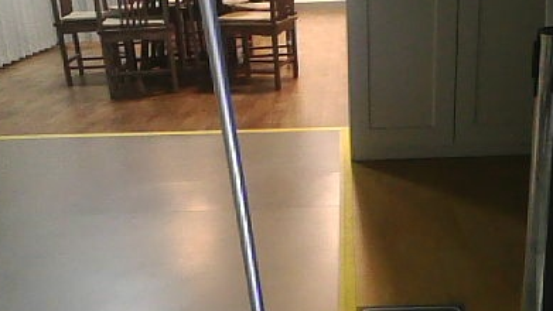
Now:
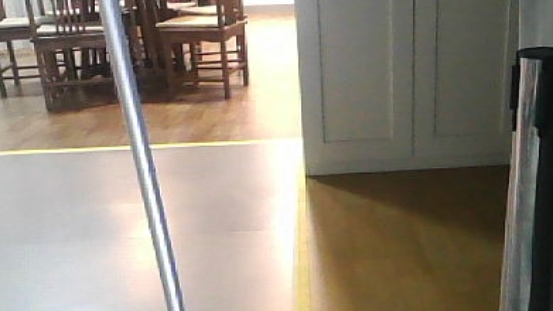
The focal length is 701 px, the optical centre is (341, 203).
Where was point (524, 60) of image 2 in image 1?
[543, 36]
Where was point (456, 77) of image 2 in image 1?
[496, 69]
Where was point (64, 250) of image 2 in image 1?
[132, 220]
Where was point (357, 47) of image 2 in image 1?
[402, 40]
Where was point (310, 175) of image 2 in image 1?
[356, 160]
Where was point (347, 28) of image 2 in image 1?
[393, 22]
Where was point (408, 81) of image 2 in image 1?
[450, 72]
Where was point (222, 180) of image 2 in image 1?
[273, 163]
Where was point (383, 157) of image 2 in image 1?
[425, 145]
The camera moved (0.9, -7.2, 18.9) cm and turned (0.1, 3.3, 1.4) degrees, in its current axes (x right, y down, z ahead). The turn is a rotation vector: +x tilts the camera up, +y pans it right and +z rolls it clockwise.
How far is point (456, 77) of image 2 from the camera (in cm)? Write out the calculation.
In image 1: (496, 69)
Lens distortion: small
With the camera's turn undone = (496, 69) rotated by (-0.1, -3.3, -1.4) degrees = (451, 68)
Parallax in y = 68 - 77 = -9 px, too small to triangulate
Estimated depth ≈ 295.6 cm
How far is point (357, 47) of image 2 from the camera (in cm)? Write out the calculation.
In image 1: (402, 40)
Lens distortion: small
With the camera's turn undone = (402, 40) rotated by (-0.1, -3.3, -1.4) degrees = (357, 41)
Parallax in y = 41 - 47 = -6 px, too small to triangulate
Estimated depth ≈ 286.9 cm
